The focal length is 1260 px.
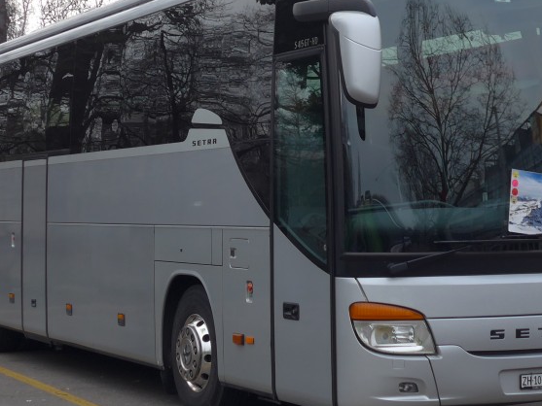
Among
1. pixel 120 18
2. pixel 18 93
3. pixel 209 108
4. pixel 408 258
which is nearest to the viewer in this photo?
pixel 408 258

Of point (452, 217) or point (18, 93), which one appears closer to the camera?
point (452, 217)

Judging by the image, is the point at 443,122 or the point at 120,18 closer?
the point at 443,122

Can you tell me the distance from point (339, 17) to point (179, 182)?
3287 millimetres

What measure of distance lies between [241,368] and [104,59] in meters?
4.04

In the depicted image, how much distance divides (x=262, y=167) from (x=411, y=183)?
1336mm

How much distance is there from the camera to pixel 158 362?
10.5m

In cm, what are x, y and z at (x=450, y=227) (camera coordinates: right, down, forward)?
(112, 16, 783)

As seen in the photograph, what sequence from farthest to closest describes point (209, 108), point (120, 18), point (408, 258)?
1. point (120, 18)
2. point (209, 108)
3. point (408, 258)

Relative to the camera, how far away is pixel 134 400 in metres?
11.1

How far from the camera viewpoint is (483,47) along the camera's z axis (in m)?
8.12

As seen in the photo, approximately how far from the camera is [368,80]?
710 centimetres

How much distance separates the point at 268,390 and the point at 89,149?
13.7 ft

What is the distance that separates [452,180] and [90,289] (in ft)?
16.9

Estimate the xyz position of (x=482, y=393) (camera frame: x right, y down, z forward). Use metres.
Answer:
(1.32, 1.20, 7.91)

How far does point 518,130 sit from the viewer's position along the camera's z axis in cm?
804

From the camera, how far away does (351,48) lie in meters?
7.15

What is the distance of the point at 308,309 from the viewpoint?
8155 mm

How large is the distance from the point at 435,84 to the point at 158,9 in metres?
3.63

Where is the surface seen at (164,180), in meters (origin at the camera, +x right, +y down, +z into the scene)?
(-0.87, -0.19, 10.42)

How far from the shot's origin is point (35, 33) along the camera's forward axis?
571 inches

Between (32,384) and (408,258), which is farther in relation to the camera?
(32,384)

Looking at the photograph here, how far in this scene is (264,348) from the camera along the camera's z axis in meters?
8.71
